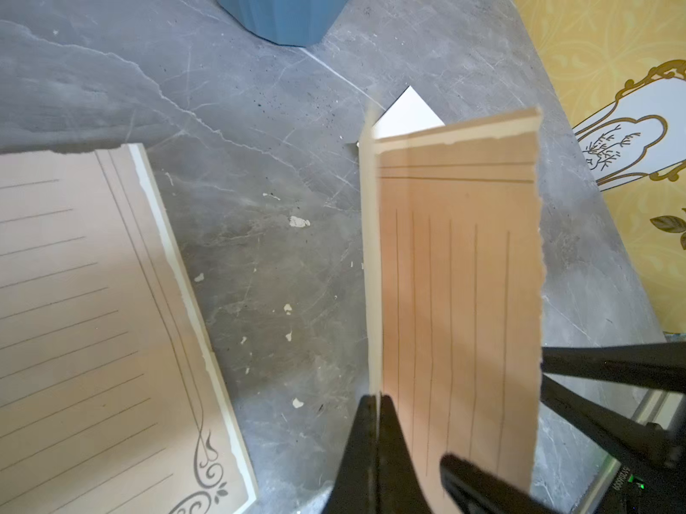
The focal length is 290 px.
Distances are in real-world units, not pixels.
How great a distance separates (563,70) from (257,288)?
64.3cm

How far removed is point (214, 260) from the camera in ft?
0.62

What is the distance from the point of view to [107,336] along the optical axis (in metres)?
0.16

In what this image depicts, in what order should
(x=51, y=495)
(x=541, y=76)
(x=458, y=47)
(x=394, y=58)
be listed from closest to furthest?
(x=51, y=495), (x=394, y=58), (x=458, y=47), (x=541, y=76)

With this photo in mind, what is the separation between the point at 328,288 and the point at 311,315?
0.02m

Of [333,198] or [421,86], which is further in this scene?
[421,86]

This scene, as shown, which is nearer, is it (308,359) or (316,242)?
(308,359)

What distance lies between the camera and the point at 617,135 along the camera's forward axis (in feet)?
1.44

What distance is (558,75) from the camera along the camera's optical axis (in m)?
0.49

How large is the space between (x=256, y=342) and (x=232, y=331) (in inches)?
0.62

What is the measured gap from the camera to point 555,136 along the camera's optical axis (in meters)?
0.41

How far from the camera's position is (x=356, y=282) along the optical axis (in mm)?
220

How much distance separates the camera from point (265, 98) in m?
0.23

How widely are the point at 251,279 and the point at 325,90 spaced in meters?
0.17

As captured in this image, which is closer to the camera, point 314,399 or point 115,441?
point 115,441

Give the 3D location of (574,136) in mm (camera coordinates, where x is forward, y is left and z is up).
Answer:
(432, -381, 185)

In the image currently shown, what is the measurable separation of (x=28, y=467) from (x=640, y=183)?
723 millimetres

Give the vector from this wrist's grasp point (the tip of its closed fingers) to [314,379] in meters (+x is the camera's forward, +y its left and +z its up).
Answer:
(0.096, 0.027, -0.027)

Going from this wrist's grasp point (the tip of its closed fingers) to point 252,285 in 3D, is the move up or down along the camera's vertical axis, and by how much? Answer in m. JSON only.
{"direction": "up", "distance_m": 0.031}

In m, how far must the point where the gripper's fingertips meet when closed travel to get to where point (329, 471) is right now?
0.12

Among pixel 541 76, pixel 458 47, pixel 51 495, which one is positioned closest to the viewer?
pixel 51 495

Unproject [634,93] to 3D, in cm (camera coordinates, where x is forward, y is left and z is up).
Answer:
(41.1, -47.1, 24.7)

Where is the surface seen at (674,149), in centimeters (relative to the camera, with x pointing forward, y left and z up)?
(38.9, -51.0, 15.4)

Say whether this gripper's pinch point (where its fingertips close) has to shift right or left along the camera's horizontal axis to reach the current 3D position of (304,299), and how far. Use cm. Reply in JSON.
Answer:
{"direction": "left", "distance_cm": 3.5}

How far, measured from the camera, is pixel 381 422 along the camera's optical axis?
0.08 m

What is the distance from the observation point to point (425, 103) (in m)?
0.30

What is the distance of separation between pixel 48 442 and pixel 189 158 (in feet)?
0.49
